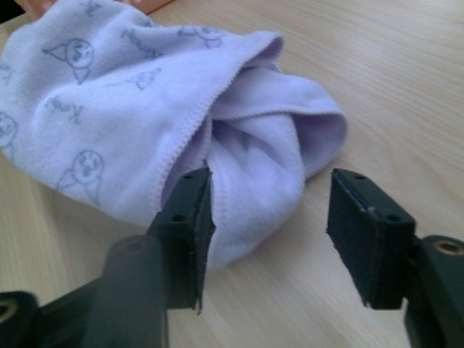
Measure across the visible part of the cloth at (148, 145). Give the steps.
Actual size ~ 11.0 cm
Edges: (114, 215), (207, 27)
Size in pixels = sqrt((207 - 114)**2 + (215 - 27)**2) = 210 px
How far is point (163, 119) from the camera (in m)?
0.137
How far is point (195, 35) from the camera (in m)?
0.171
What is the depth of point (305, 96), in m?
0.166
